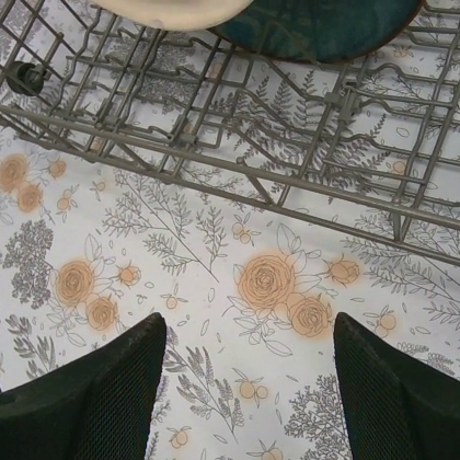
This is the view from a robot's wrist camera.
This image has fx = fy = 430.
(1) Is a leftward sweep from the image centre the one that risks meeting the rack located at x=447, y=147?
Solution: No
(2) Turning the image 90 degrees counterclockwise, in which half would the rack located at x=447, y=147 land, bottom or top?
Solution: Top
